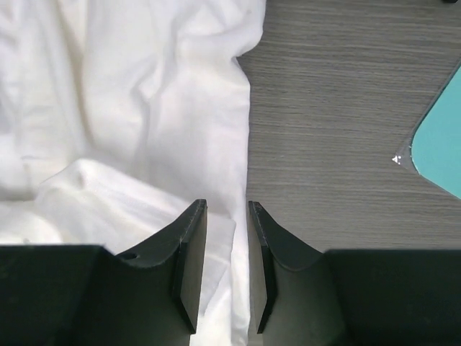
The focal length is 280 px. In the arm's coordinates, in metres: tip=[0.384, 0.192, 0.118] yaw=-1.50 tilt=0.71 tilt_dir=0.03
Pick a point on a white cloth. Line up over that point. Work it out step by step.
White cloth: at (125, 93)
Spot straight below the gripper: (225, 177)
Gap right in the picture ≈ -0.073 m
Gap up in the picture ≈ 0.065 m
Picture right, in the arm's axes = (cos(yaw), sin(yaw)) = (cos(-1.50), sin(-1.50)) = (0.071, -0.997)
Picture up, in the arm's axes = (-sin(yaw), cos(yaw)) = (0.997, 0.071)
Move = gap right · picture right + gap up · picture up = -0.073 · (0.071, -0.997) + 0.065 · (0.997, 0.071) = (0.060, 0.077) m
New position = tip + move = (0.384, 0.192) + (0.060, 0.077) = (0.444, 0.269) m
Distance to move = √(0.060² + 0.077²) = 0.098 m
Lined up already (within 0.02 m)? 0.098 ≥ 0.02, so no
